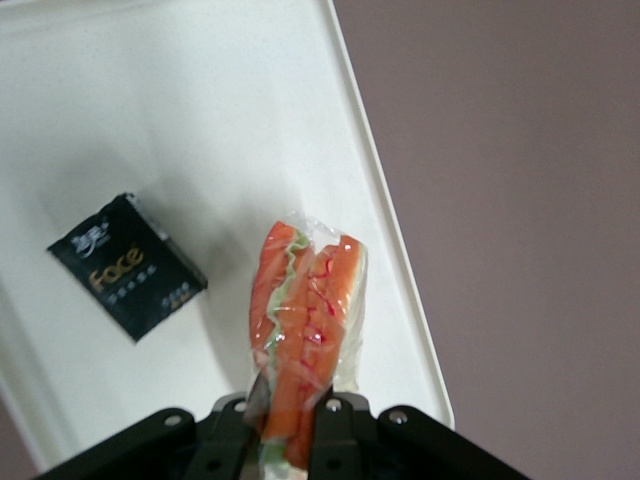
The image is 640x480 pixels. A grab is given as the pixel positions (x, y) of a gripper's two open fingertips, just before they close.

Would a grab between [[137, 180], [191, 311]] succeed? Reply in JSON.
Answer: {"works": true}

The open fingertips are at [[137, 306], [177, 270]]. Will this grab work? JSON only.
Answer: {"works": false, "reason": "too_narrow"}

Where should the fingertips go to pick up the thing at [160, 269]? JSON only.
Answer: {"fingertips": [[86, 301], [187, 228]]}

